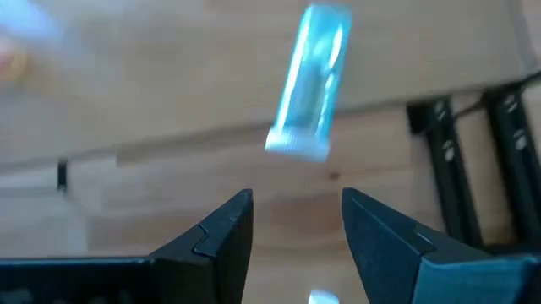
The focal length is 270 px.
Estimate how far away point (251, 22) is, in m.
0.142
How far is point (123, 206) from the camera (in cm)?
31.2
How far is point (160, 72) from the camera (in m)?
0.149
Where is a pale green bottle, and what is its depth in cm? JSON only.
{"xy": [308, 80], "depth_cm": 11.7}
